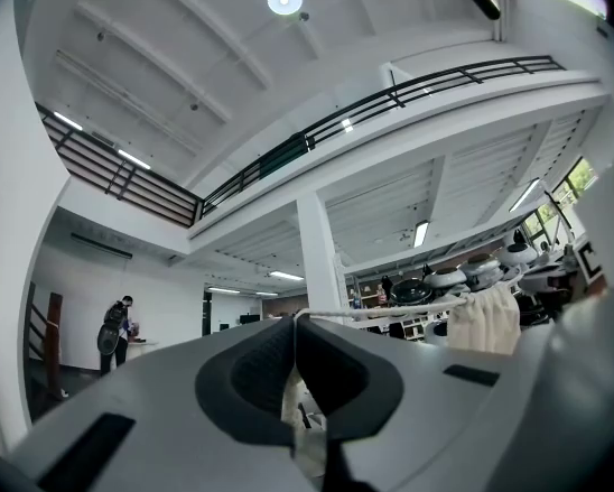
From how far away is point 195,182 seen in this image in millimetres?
3957

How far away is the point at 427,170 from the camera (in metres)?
1.766

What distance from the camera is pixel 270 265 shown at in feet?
13.958

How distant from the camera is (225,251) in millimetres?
3227

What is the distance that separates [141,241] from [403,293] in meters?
3.314

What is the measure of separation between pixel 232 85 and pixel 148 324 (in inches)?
223.08

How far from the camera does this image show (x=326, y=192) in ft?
5.290

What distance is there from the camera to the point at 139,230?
6.080 feet

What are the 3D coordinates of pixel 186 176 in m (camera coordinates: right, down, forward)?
(-3.683, -2.108, 4.196)

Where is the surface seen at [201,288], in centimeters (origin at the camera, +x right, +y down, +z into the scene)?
(-262.4, 111.2, 374.0)

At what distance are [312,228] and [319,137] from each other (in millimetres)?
1604

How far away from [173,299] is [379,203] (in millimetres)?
4389

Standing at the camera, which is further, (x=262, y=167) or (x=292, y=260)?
(x=292, y=260)

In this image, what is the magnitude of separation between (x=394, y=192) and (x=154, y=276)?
4622mm

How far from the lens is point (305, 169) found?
5.418ft

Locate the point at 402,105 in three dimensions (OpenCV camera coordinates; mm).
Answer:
(1203, -1661, 1533)

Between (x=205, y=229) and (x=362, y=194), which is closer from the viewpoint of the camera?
(x=362, y=194)

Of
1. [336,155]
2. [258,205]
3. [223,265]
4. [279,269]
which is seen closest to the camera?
[336,155]

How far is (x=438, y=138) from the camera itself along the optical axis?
109.0cm

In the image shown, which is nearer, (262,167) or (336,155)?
(336,155)

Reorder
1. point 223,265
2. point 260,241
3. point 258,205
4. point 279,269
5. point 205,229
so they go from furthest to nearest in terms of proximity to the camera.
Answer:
point 279,269, point 223,265, point 260,241, point 205,229, point 258,205

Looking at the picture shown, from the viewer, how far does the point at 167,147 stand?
3686 millimetres

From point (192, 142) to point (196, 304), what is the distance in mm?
4596
